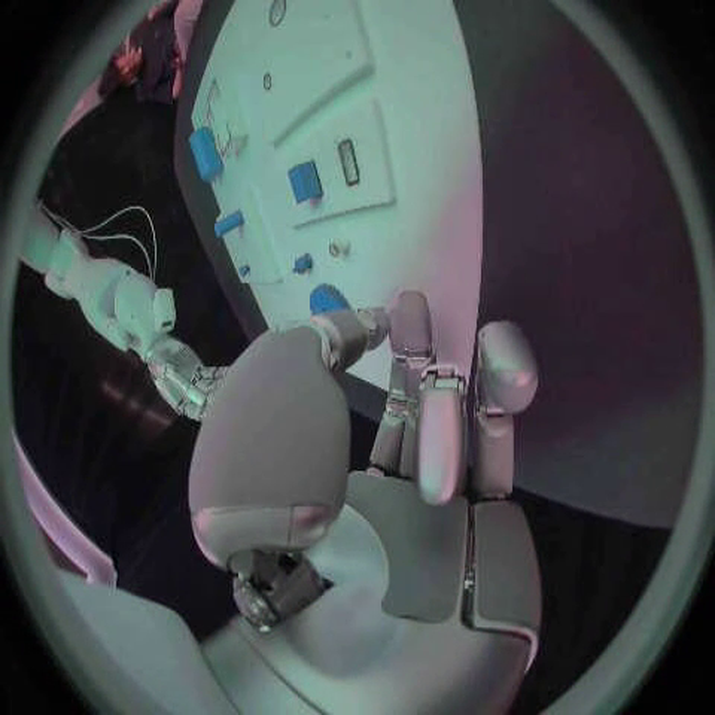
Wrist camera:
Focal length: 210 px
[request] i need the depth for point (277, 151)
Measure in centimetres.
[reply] It's 13.5 cm away.
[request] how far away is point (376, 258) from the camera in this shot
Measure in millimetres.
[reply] Around 147 mm.
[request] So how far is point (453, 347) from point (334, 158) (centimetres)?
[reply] 14.0 cm or so.
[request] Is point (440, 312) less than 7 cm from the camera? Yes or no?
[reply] no
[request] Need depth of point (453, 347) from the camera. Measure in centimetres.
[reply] Its depth is about 14.5 cm.
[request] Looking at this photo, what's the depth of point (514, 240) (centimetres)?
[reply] Looks like 8.2 cm.
